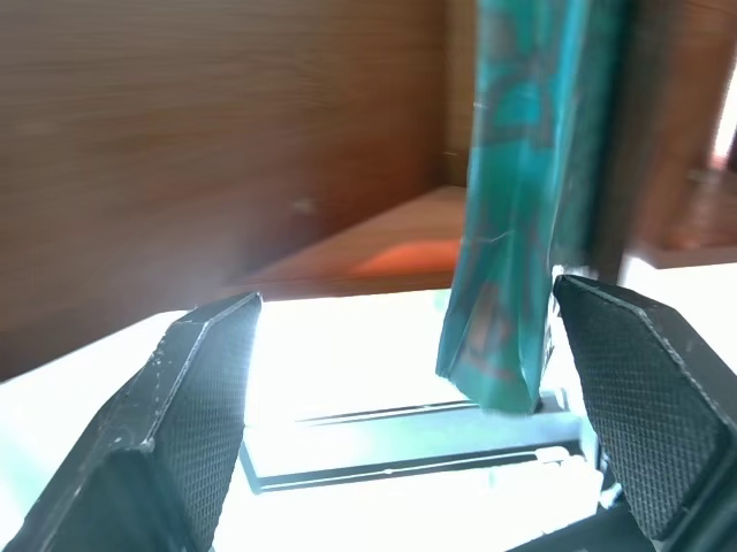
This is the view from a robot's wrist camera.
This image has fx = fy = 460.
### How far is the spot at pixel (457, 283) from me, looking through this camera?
11 centimeters.

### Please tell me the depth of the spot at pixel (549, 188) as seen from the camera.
9 centimeters.

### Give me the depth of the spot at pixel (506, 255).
10 centimeters.

